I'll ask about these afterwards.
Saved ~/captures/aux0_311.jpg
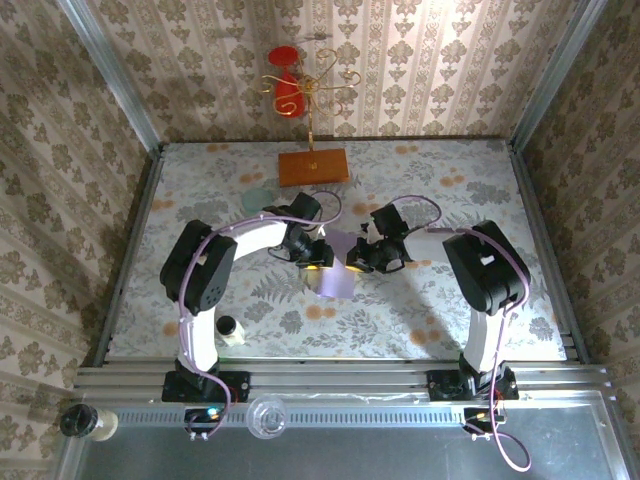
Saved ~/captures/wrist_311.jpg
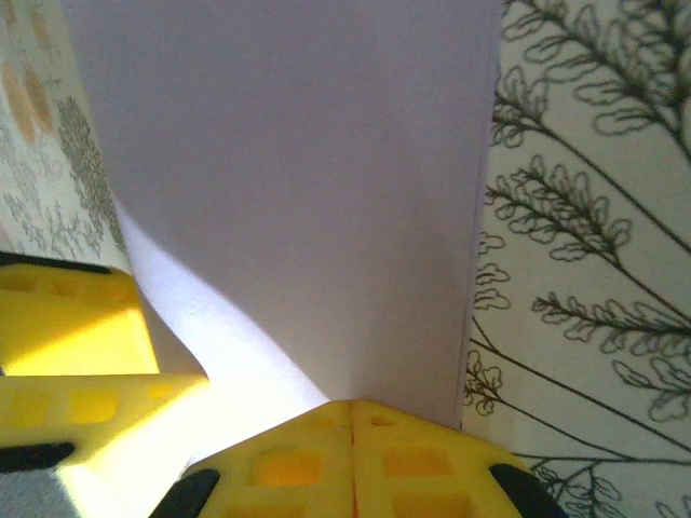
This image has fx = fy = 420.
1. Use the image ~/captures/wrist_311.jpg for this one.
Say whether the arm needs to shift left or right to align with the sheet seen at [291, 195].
left
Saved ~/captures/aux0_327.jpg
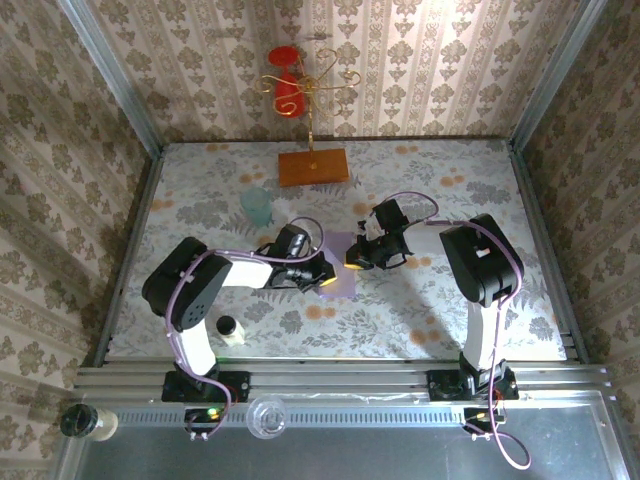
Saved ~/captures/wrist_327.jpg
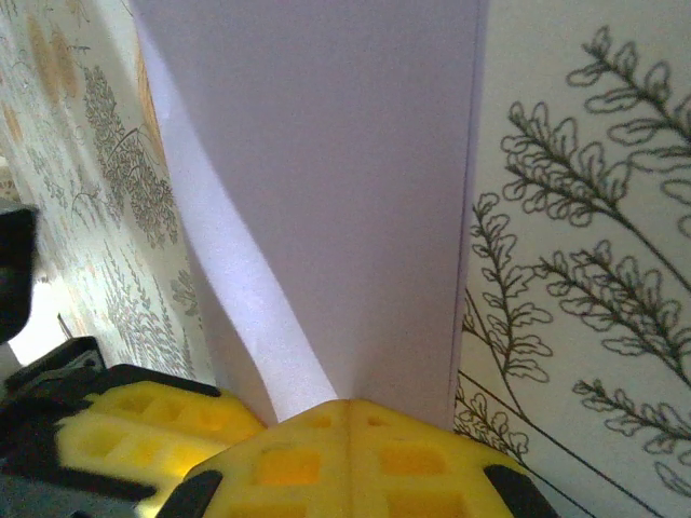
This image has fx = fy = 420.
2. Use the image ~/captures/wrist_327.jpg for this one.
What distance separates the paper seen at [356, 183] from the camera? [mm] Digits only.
70
